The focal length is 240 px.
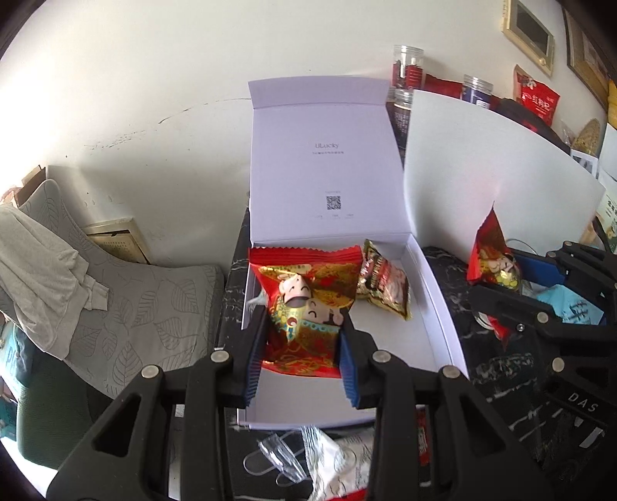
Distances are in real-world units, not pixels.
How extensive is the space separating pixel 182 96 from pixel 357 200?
438 millimetres

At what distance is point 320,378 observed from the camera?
0.235 metres

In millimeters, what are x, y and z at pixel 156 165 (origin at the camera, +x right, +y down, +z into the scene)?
(-378, -215, 510)

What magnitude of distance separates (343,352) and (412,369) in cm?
3.0

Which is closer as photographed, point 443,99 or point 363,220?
point 443,99

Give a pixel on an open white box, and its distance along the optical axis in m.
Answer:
(432, 308), 0.251 m

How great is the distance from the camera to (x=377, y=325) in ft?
0.902

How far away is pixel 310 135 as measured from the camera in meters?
0.328

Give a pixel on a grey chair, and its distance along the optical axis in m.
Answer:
(135, 308), 0.594 m

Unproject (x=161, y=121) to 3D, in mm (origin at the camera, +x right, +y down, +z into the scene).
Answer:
(-329, -297, 431)

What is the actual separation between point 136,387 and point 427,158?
34.2 centimetres

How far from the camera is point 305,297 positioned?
100mm

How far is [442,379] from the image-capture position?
2.38 inches

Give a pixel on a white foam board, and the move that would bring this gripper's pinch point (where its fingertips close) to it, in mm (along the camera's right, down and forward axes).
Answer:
(482, 174), offset (244, -133, 108)

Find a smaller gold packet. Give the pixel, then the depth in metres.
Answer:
[386, 285], 0.264 metres

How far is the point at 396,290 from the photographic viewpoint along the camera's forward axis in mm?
260

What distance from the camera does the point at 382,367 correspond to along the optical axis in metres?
0.071

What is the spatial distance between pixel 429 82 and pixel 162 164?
0.655 m

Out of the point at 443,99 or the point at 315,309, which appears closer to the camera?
the point at 315,309

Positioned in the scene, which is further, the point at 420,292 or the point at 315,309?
the point at 420,292

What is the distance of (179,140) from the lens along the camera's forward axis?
47.0 cm
